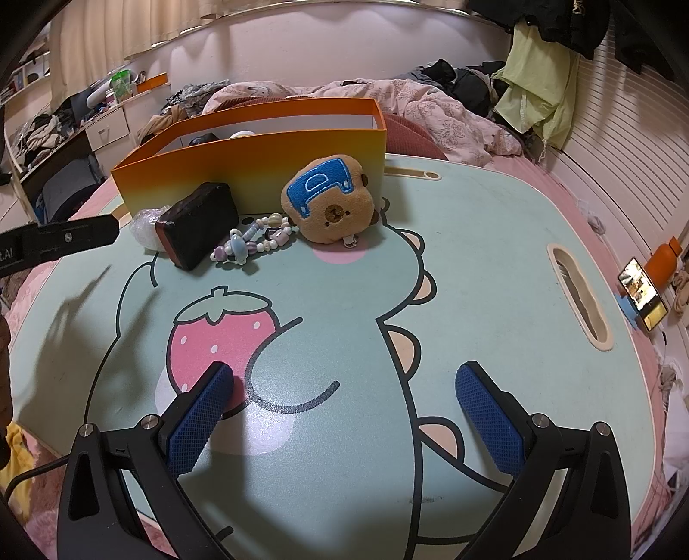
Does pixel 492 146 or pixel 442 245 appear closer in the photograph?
pixel 442 245

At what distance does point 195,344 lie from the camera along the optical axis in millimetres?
120

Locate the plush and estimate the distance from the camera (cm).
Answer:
(330, 200), 14.2 cm

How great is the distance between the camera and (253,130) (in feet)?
0.755

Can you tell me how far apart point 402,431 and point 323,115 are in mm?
269

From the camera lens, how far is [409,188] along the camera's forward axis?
21.4 cm

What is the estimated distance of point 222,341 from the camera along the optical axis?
0.122 metres

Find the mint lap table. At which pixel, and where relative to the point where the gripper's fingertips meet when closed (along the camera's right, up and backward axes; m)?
[474,267], offset (0.082, 0.051, -0.024)

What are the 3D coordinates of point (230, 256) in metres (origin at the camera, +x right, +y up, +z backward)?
(-0.073, 0.022, -0.160)

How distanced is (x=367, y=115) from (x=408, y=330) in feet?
0.705

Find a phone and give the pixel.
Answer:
(644, 293)

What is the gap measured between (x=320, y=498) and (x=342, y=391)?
4.7 cm

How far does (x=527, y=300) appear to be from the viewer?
135mm

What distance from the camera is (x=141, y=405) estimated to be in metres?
0.096

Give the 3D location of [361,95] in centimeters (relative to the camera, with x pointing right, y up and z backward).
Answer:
(4.3, 43.1, -47.2)

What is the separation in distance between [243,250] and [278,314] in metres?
0.046

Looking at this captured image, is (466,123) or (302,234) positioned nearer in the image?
(302,234)

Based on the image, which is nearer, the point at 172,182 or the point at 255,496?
the point at 255,496

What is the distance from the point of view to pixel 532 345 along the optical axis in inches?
4.58

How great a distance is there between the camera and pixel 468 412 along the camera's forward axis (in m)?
0.091
